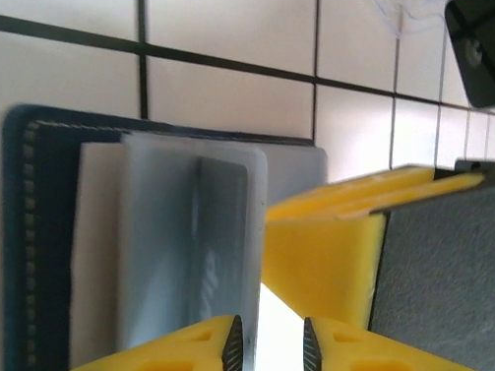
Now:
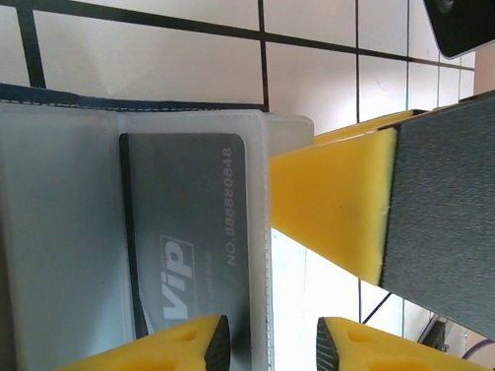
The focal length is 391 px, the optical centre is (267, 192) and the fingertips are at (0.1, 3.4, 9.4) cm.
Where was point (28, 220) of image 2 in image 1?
[135, 222]
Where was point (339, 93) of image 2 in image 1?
[375, 131]
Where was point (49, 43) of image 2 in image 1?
[157, 82]
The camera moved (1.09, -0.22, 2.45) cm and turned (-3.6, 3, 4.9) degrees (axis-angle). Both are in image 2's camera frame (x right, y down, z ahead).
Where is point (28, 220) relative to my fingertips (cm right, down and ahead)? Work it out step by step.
Match in image 1: (135, 222)
Lens distortion: small
Without the rotation = (135, 222) rotated by (3.6, -3, -4.9) degrees = (114, 210)
Disparity in x = 114 − 28 = 86 px
Pixels from centre = 114 − 267 = -153 px
Depth = (focal length × move right − pixels from centre × move ahead) / disparity = (391 × 1.09 − (-153) × 2.45) / 86 = (426.19 − (-374.85)) / 86 = 801.04 / 86 = 9.3 cm
Right of the camera = (x − centre x) × depth / focal length = (28 − 267) × 9.3 / 391 = -5.7 cm
Down from the camera = (y − centre y) × depth / focal length = (220 − 192) × 9.3 / 391 = 0.7 cm
Offset = (right, down, depth) − fingertips = (-5.7, 0.7, 9.3) − (0.1, 3.4, 9.4) = (-5.8, -2.7, -0.1) cm
Is that point where the fingertips would close? no
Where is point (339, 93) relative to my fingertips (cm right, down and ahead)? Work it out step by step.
Match in image 1: (375, 131)
Lens distortion: small
Without the rotation = (375, 131) rotated by (3.6, -3, -4.9) degrees = (348, 98)
Disparity in x = 348 − 339 = 9 px, too small to triangulate
Estimated depth ≈ 23.7 cm
Right of the camera = (x − centre x) × depth / focal length = (339 − 267) × 23.7 / 391 = 4.4 cm
Down from the camera = (y − centre y) × depth / focal length = (93 − 192) × 23.7 / 391 = -6.0 cm
Offset = (right, down, depth) − fingertips = (4.4, -6.0, 23.7) − (0.1, 3.4, 9.4) = (4.3, -9.4, 14.3) cm
Is that point where the fingertips would close? no
